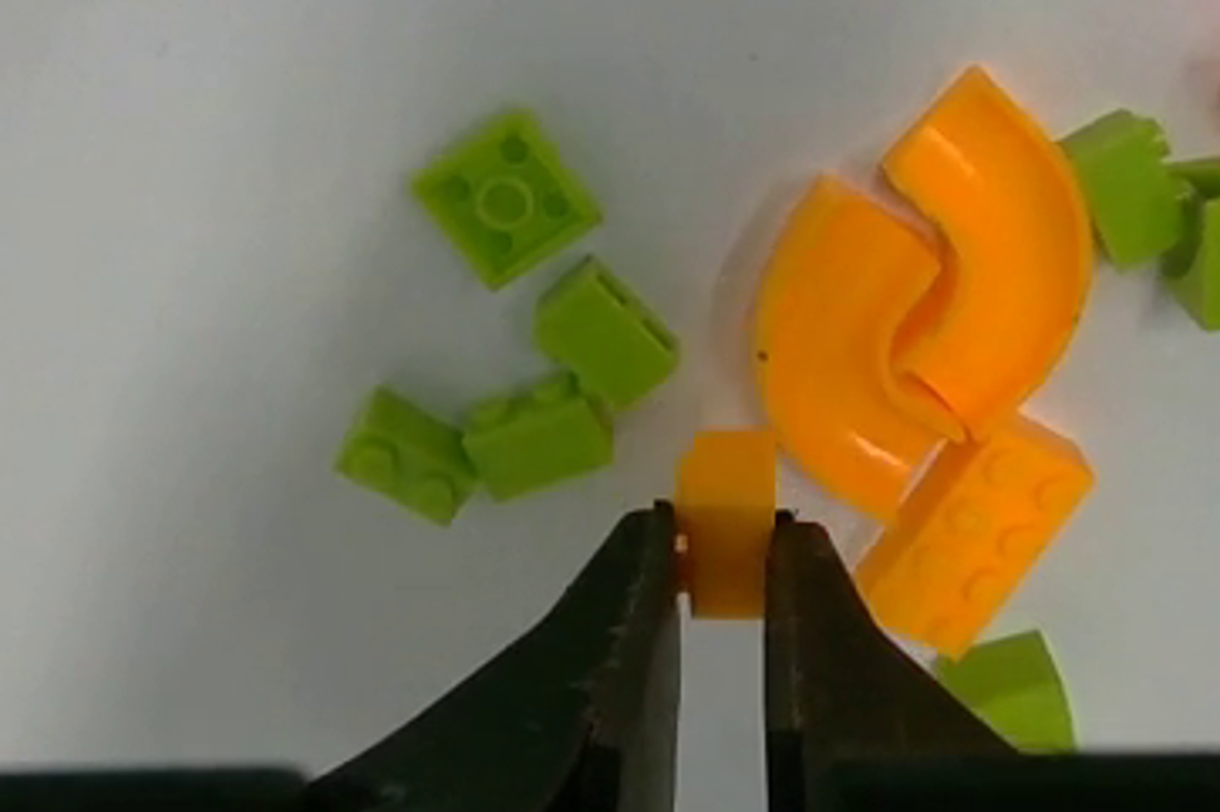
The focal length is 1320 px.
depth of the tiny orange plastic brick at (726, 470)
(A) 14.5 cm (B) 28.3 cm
(A)

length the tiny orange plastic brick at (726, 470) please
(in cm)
2.0 cm.

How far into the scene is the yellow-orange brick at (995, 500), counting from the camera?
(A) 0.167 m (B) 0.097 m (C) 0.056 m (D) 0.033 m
(A)

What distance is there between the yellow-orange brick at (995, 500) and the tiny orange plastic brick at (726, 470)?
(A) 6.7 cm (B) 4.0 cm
(B)

